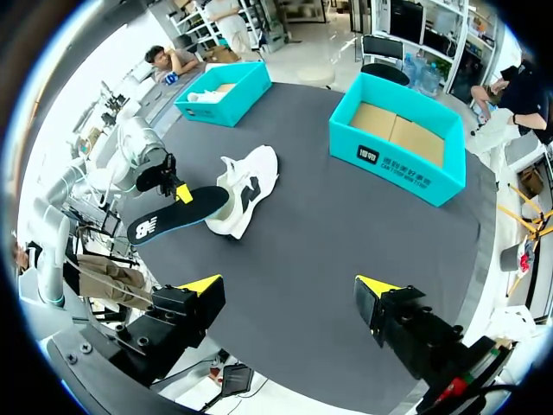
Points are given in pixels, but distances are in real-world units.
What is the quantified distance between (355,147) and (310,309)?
42.0 centimetres

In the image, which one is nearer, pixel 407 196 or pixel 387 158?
pixel 387 158

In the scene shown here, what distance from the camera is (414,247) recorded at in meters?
0.387

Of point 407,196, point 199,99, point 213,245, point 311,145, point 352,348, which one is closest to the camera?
point 352,348

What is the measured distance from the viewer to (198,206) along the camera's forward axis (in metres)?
0.365

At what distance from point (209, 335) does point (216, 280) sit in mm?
503

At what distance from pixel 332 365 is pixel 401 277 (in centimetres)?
28.9

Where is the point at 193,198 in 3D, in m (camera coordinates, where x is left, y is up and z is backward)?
(0.221, 0.033, -0.376)

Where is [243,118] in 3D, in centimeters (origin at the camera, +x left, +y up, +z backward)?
(18.8, 37.8, -64.6)

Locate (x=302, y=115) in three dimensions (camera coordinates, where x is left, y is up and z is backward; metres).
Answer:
(-0.046, 0.351, -0.588)

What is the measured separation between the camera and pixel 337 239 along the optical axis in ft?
1.439

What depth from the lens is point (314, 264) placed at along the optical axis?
430 mm

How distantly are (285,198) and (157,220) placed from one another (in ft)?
1.085

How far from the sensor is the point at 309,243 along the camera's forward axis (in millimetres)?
449

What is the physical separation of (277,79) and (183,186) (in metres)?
2.330

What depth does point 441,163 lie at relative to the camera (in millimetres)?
428

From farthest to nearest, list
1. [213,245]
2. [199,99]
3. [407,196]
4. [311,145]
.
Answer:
[199,99]
[311,145]
[213,245]
[407,196]

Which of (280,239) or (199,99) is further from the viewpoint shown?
(199,99)

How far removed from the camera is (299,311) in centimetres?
40.1

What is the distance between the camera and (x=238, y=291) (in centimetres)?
44.5

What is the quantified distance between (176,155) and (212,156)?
237 millimetres

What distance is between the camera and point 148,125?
0.365 meters

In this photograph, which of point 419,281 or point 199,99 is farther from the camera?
point 199,99
